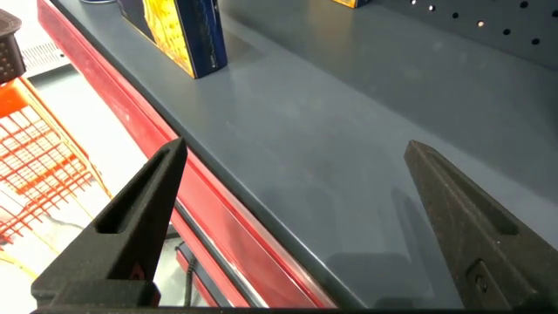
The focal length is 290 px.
Am I right that the bare shelf board at column 350, row 131 is closer to the camera than point column 271, row 15, or not? (Y/N) Y
For point column 323, row 185 and point column 536, row 87, whose distance to the camera is larger? point column 536, row 87
Which lies at the greater depth: point column 270, row 85 or point column 555, row 232? point column 270, row 85
